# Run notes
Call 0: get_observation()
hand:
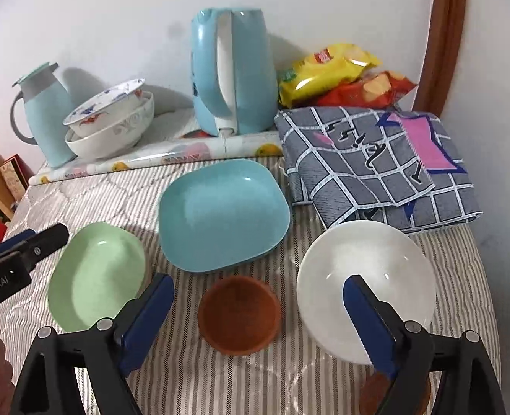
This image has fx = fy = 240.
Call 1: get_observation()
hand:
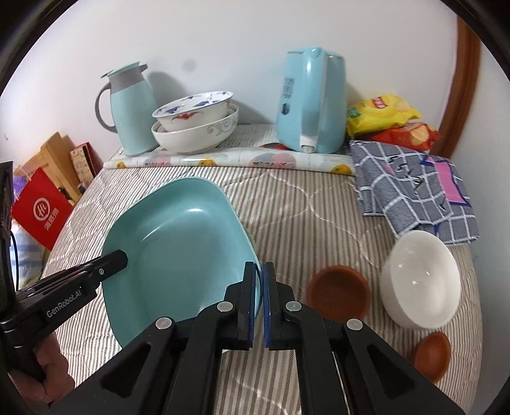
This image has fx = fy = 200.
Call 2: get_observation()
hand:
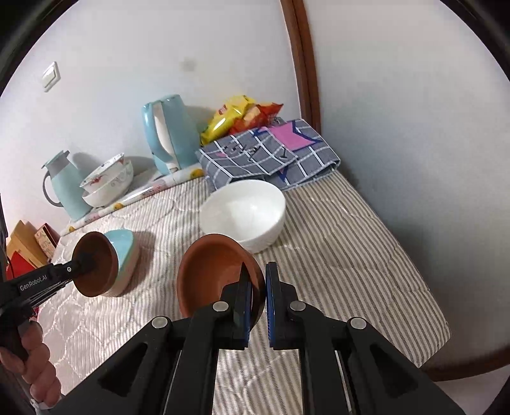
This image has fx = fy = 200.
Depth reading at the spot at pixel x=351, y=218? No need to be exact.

0.30 m

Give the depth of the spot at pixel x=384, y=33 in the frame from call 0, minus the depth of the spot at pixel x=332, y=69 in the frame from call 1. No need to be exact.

0.09 m

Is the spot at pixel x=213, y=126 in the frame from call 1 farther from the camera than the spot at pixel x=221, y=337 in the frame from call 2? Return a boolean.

true

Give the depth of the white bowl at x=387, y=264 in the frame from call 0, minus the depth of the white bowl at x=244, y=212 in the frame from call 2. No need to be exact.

-0.12 m

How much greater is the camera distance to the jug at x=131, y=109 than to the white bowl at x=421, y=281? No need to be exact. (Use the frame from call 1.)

0.14 m

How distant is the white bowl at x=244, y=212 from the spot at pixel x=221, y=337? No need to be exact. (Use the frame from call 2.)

0.25 m

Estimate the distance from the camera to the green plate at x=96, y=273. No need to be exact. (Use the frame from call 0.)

0.24 m

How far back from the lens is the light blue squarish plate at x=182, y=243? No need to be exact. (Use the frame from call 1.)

0.17 m

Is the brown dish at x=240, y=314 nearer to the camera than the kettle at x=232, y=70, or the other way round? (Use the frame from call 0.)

the brown dish

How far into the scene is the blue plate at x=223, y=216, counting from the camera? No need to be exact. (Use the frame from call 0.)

0.28 m

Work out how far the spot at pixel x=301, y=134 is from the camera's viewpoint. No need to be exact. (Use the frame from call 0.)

0.26 m

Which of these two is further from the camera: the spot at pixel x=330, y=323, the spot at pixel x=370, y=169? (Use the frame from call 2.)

the spot at pixel x=370, y=169

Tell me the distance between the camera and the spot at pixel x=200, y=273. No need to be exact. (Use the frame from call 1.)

0.15 m

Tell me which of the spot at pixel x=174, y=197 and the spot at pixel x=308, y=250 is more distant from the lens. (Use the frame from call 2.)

the spot at pixel x=174, y=197

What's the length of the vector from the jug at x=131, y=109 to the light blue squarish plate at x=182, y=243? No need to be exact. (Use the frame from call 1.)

0.39 m

